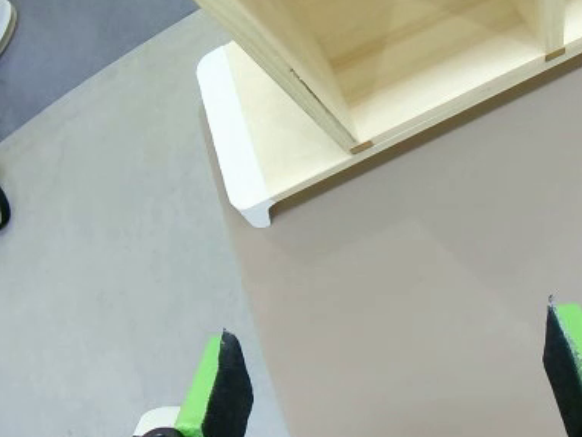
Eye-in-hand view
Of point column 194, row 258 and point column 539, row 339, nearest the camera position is point column 539, row 339.
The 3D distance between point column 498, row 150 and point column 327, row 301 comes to 22 cm.
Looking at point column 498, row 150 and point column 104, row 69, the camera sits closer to point column 498, row 150.
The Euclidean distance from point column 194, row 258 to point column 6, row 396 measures 93 cm.
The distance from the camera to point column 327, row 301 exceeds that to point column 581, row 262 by 9 cm.
